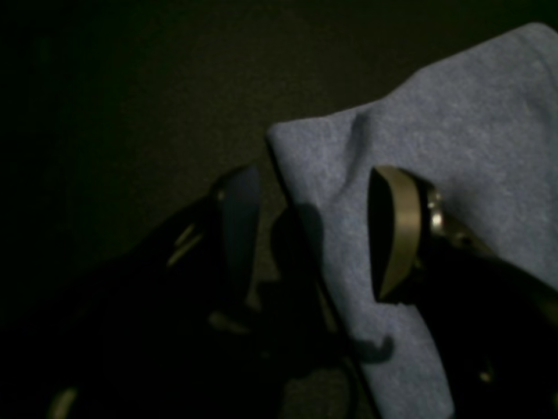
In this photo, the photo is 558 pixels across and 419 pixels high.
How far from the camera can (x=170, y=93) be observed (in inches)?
9.51

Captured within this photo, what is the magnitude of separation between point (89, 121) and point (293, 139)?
0.460 feet

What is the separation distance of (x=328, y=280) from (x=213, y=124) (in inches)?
5.29

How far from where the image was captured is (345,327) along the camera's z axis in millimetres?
184

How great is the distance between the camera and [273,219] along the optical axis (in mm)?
212

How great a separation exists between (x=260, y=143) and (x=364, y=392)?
0.566 ft

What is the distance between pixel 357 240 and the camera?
0.188 m

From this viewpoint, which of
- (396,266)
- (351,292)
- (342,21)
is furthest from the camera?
(342,21)

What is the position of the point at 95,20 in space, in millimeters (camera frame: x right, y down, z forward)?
(-140, -146, 264)

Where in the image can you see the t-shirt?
(496, 175)

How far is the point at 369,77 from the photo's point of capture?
245mm

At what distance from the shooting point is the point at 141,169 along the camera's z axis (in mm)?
222

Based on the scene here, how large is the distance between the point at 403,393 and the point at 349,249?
3.41 inches

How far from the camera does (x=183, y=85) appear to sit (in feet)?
0.800

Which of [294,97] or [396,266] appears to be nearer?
[396,266]

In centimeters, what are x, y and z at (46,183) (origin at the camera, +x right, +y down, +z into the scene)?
(-14.5, -1.6, 21.9)

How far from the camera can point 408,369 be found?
171 millimetres

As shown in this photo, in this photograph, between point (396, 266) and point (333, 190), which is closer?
point (396, 266)
